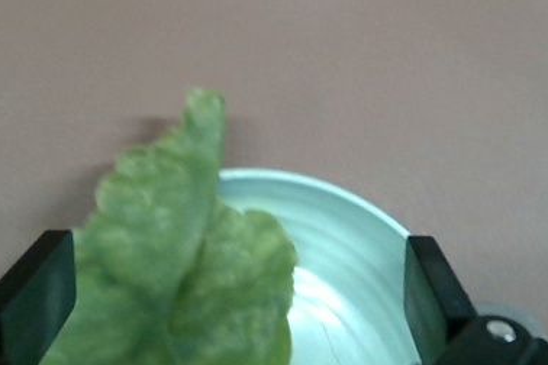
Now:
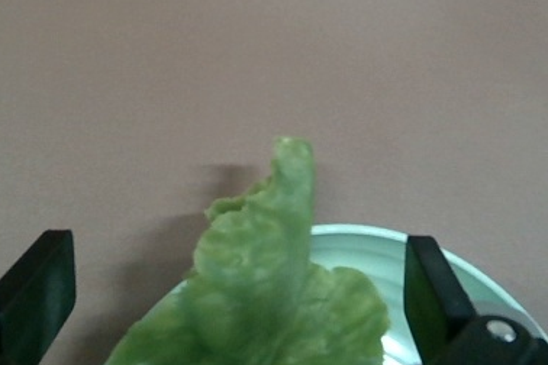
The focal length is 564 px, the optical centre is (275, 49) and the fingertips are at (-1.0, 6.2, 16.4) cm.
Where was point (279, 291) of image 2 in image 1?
[181, 227]
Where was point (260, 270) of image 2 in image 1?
[162, 208]
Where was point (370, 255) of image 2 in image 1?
[283, 199]
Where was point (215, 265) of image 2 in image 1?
[117, 203]
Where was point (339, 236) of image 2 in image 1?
[253, 182]
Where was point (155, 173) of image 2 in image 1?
[80, 124]
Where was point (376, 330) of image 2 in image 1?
[284, 267]
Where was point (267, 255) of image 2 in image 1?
[170, 195]
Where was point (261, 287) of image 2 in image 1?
[163, 223]
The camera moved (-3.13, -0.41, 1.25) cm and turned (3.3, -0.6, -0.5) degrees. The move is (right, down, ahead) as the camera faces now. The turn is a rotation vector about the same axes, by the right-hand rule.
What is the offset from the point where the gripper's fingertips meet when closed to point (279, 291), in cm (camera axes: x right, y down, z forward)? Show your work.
Same point in image 1: (181, 227)
Lens distortion: small
With the camera's turn undone = (181, 227) rotated by (-3.3, 0.6, 0.5) degrees = (184, 262)
Disparity in x = 184 - 279 = -95 px
Pixels from centre = 184 - 275 = -91 px
Depth = (focal length × move right - pixels from centre × move ahead) / disparity = (564 × (-3.13) - (-91) × 1.25) / (-95) = (-1765.32 - (-113.75)) / (-95) = -1651.57 / (-95) = 17.4 cm
Right of the camera = (x - centre x) × depth / focal length = (279 - 275) × 17.4 / 564 = 0.1 cm
Down from the camera = (y - centre y) × depth / focal length = (291 - 49) × 17.4 / 564 = 7.5 cm
Offset = (right, down, depth) - fingertips = (0.1, 7.5, 17.4) - (-1.0, 6.2, 16.4) = (1.1, 1.3, 1.0) cm
If I closed now, would that point be between the fingertips? maybe
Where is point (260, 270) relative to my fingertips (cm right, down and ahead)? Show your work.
Same point in image 1: (162, 208)
Lens distortion: small
With the camera's turn undone = (162, 208) rotated by (-3.3, 0.6, 0.5) degrees = (165, 242)
Disparity in x = 165 - 260 = -95 px
Pixels from centre = 165 - 275 = -110 px
Depth = (focal length × move right - pixels from centre × move ahead) / disparity = (564 × (-3.13) - (-110) × 1.25) / (-95) = (-1765.32 - (-137.5)) / (-95) = -1627.82 / (-95) = 17.1 cm
Right of the camera = (x - centre x) × depth / focal length = (260 - 275) × 17.1 / 564 = -0.5 cm
Down from the camera = (y - centre y) × depth / focal length = (270 - 49) × 17.1 / 564 = 6.7 cm
Offset = (right, down, depth) - fingertips = (-0.5, 6.7, 17.1) - (-1.0, 6.2, 16.4) = (0.5, 0.5, 0.7) cm
If I closed now, would that point be between the fingertips? maybe
